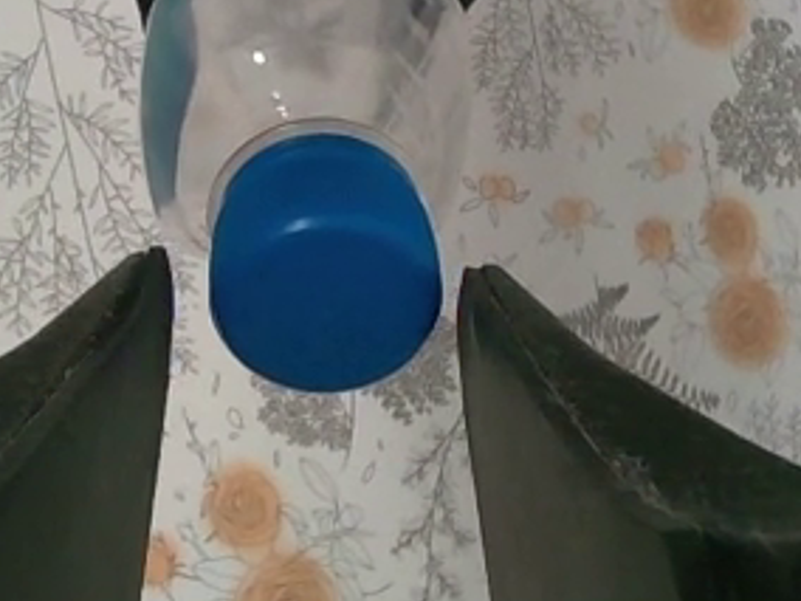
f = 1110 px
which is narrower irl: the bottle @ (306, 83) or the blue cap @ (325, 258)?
The blue cap
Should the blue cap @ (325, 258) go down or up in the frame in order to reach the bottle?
Up
